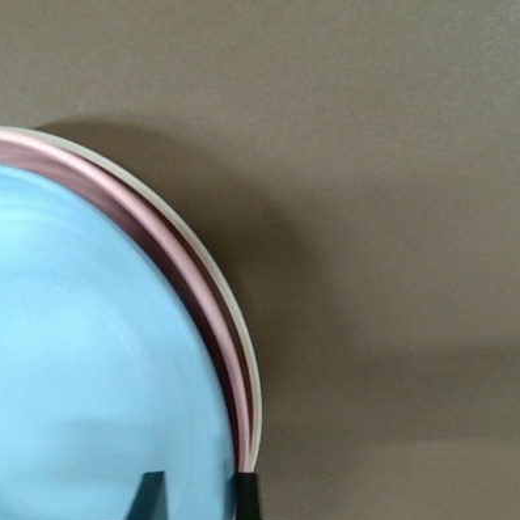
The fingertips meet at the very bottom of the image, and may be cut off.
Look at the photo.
the light blue plate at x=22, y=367 less than 0.15 m from the end effector fingertips

Yes.

